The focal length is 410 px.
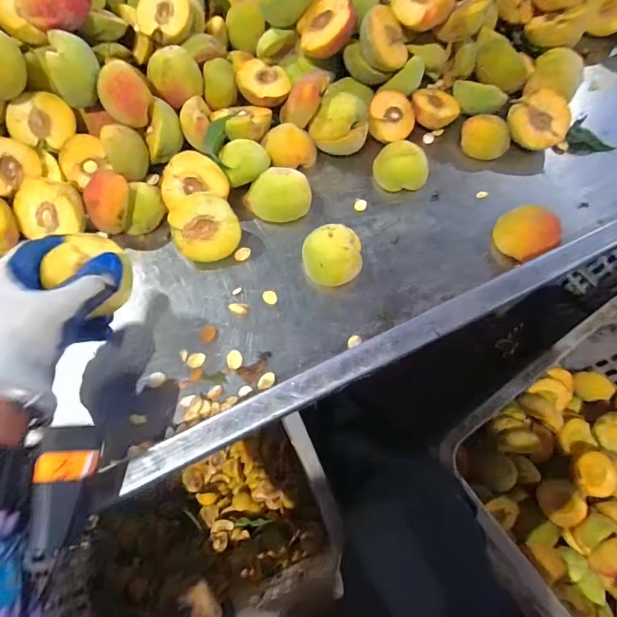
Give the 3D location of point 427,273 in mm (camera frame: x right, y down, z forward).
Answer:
(118, -34, 404)

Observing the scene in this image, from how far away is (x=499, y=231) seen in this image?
1.342ft

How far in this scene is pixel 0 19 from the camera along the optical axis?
1.305 feet

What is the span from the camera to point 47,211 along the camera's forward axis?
38.8cm

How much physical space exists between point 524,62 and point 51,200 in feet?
1.706

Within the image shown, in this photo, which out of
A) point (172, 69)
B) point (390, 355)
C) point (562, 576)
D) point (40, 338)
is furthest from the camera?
point (562, 576)

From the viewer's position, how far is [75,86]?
0.390 metres

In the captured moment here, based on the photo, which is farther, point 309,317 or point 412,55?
point 412,55

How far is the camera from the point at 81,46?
0.392m

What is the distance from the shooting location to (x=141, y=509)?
0.601 m

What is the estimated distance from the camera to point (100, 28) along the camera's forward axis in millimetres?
418

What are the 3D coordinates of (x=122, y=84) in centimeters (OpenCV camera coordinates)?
(-17.7, -21.2, 38.8)

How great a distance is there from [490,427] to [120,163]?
2.009ft

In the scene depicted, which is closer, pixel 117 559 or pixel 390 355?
pixel 390 355

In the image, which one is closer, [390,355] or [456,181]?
[390,355]

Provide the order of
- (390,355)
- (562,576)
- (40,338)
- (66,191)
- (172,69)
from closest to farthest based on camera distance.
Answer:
(40,338), (390,355), (66,191), (172,69), (562,576)

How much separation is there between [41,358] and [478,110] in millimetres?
487

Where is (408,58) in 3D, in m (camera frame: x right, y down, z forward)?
(0.109, -0.272, 0.446)

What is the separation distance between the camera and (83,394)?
14.16 inches

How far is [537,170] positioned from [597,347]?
0.356 m

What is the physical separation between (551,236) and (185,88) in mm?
401

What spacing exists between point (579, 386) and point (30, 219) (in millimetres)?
824

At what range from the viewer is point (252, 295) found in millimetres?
393
